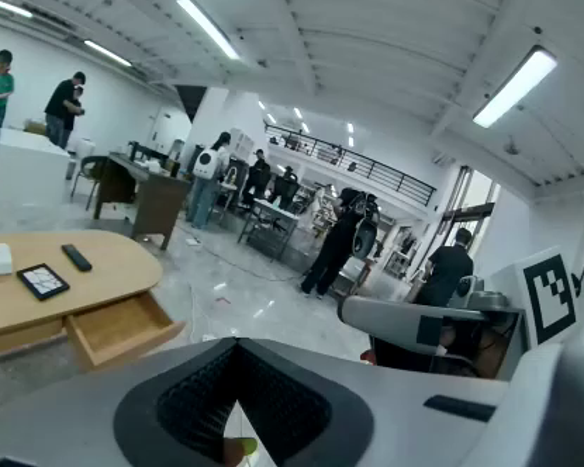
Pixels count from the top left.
Along the camera's viewing axis, pixel [237, 169] is 12 feet out.
From where the picture was taken, pixel [231, 199] is about 12 feet away.
Comparing pixel [421, 229] and pixel [245, 37], the smaller distance from the camera belongs to pixel [245, 37].
The camera depth at pixel [341, 339] is 6 feet.
The real-world distance between pixel [165, 90] and pixel [237, 169] is approximately 12 feet.
Seen from the camera, pixel [263, 284] lies at a depth of 8 feet.
distance from pixel [245, 37] to pixel [421, 229] is roughly 23 feet
From the viewpoint of this photo, pixel [165, 90] is 14 feet away.
